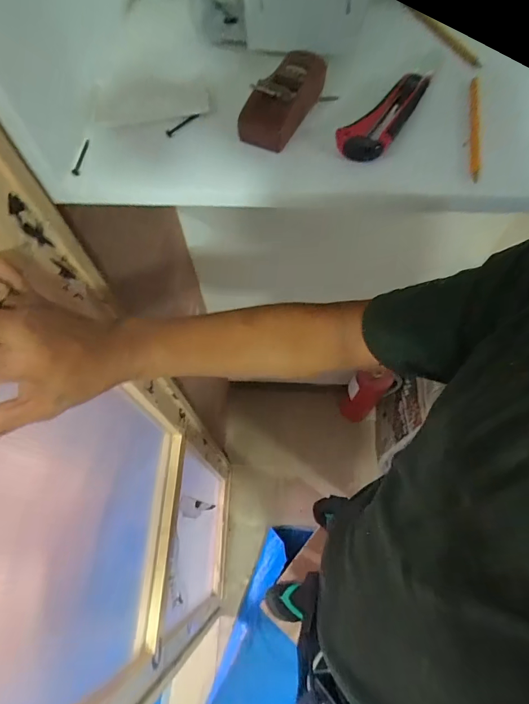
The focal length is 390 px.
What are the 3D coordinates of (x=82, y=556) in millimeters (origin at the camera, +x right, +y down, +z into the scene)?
(-829, 932, 1799)

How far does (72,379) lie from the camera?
297 millimetres

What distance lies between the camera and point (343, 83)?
1.334 feet

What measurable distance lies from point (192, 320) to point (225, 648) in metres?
1.51

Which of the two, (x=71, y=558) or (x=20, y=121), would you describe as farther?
(x=71, y=558)

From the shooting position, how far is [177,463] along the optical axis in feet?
2.82

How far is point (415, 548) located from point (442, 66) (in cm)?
44.6

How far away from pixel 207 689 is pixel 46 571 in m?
0.84

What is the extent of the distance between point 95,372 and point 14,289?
0.268 feet

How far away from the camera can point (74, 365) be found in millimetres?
291

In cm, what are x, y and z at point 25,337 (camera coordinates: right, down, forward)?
(-15.9, -1.0, 26.3)

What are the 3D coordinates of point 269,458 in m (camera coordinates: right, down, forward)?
(0.020, 0.455, 1.682)

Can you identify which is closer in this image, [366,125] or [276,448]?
[366,125]

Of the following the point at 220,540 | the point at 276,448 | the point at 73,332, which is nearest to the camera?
the point at 73,332

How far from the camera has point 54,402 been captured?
0.984ft

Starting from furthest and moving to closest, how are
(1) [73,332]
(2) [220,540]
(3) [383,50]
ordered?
(2) [220,540], (3) [383,50], (1) [73,332]

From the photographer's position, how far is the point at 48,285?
15.01 inches

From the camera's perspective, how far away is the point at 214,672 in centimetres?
145.7

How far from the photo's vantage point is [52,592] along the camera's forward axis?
1726 mm

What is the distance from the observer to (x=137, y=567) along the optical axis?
1934 millimetres

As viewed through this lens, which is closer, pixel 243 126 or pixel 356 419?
pixel 243 126

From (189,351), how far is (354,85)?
1.095 feet

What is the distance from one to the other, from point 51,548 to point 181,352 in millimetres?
1827
